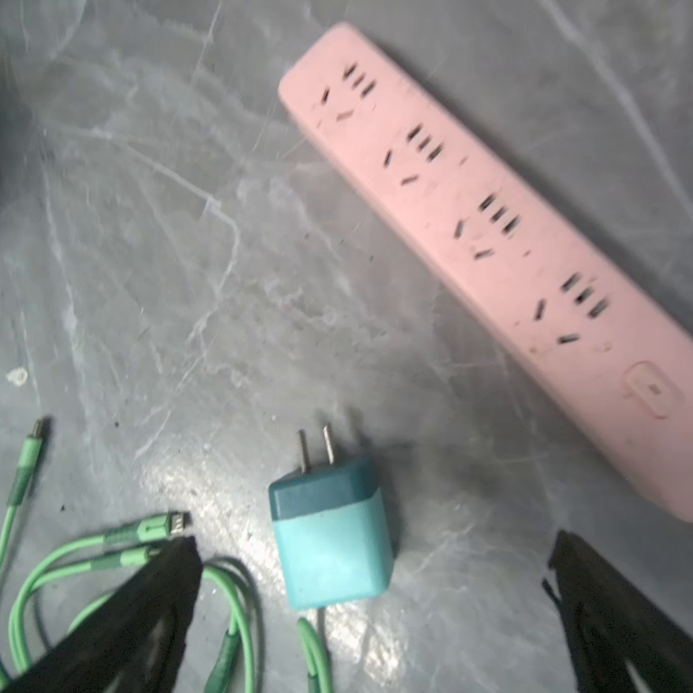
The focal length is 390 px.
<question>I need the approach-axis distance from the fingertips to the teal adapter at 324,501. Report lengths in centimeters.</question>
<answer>Roughly 4.3 centimeters.</answer>
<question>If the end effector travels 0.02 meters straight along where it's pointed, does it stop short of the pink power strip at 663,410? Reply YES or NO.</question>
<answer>YES</answer>
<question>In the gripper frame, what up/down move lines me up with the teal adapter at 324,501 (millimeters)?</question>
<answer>The up/down move of the end effector in its own frame that lines it up with the teal adapter at 324,501 is 30 millimeters down.</answer>
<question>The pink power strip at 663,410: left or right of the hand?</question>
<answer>I'm going with right.</answer>
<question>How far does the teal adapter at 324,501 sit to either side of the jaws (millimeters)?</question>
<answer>16 millimeters left to line up with the teal adapter at 324,501.</answer>
